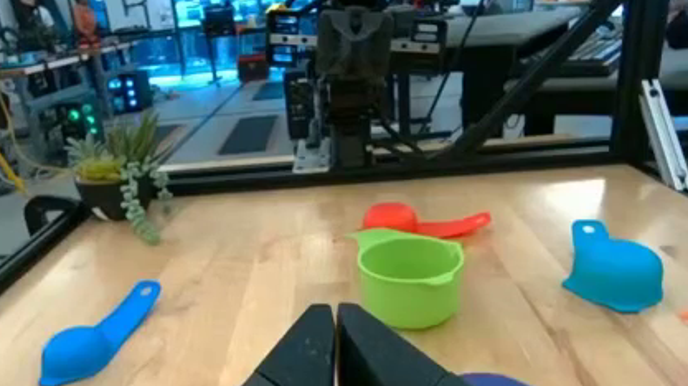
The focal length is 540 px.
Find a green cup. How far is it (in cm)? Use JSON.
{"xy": [408, 263], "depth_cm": 43.6}
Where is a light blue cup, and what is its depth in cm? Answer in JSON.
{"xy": [617, 269], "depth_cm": 39.8}
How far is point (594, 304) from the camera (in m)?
0.408
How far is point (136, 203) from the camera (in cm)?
66.4
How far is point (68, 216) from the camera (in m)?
0.694
